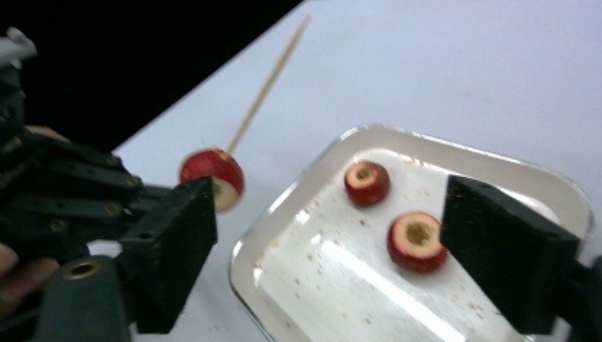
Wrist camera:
Camera distance of the point at x=287, y=234, in centimetres? Digits only.
=> 21.7
i need the depth for the tray @ x=458, y=154
In centimetres, please. Digits only.
=> 18.8
So which is further, the point at x=588, y=207 or the point at x=497, y=165?
=> point at x=497, y=165
Assess if the point at x=549, y=213 is at a larger distance from the camera than the point at x=307, y=160. Write 1 for yes and 0 for no.
=> 0
